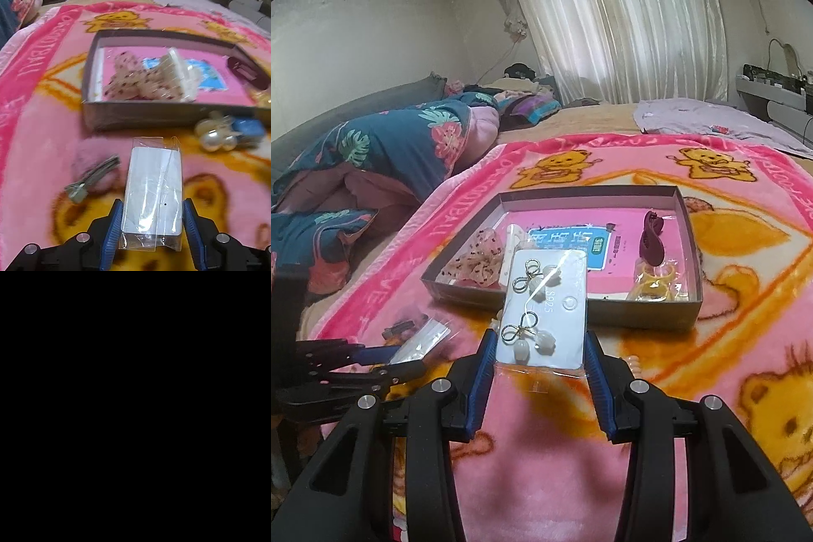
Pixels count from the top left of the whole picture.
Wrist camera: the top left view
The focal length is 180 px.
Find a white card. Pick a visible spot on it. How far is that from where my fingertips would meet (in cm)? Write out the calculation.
Where the fingertips would meet: pixel (151, 208), depth: about 13.1 cm
White card: pixel (154, 194), depth: about 11.8 cm
Forward = object depth - fingertip depth = 11.8 - 13.1 = -1.3 cm
Right of the fingertips: about 0.2 cm
Down from the fingertips: about -1.3 cm
Straight-line distance = sqrt(forward^2 + right^2 + down^2) = sqrt((-1.3)^2 + 0.2^2 + (-1.3)^2) = 1.8 cm
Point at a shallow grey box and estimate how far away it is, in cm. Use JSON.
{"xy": [141, 116], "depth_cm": 16.8}
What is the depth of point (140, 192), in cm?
11.9
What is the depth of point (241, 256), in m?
0.063
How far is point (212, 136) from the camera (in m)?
0.168
